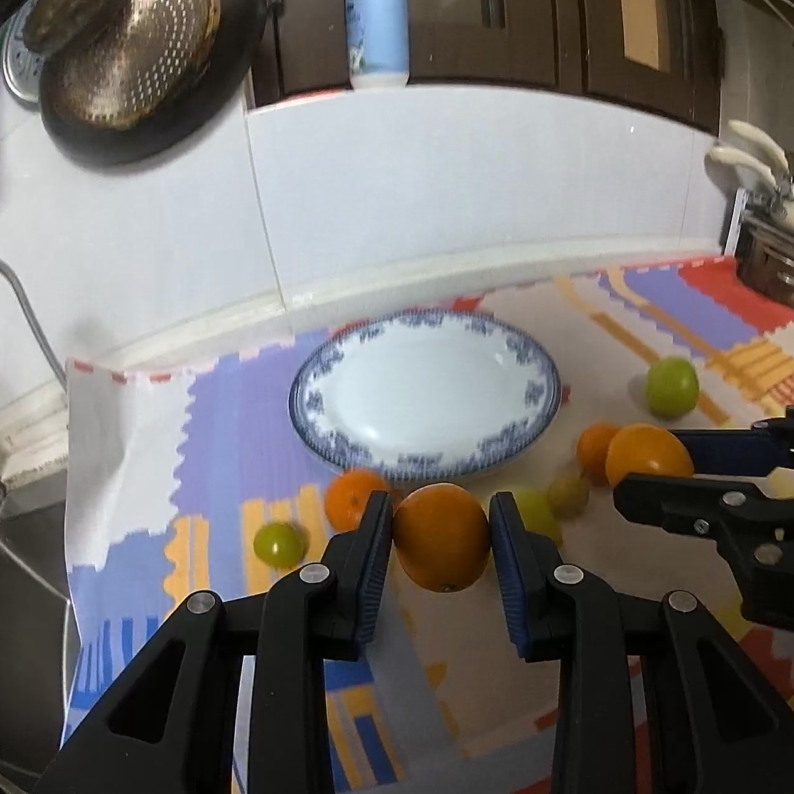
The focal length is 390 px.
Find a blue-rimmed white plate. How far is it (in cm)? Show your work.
Position in the image: (415, 395)
Endpoints: (290, 395), (560, 395)
Apparent size = 560 - 290 = 270 px
True size ≈ 21.6 cm
Distance from the camera = focal length · true size / apparent size = 390 · 21.6 / 270 = 31.2 cm
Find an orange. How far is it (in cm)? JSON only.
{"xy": [439, 526], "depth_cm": 11.2}
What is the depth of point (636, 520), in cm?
11.9
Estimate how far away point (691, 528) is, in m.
0.095
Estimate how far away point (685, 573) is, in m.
0.180
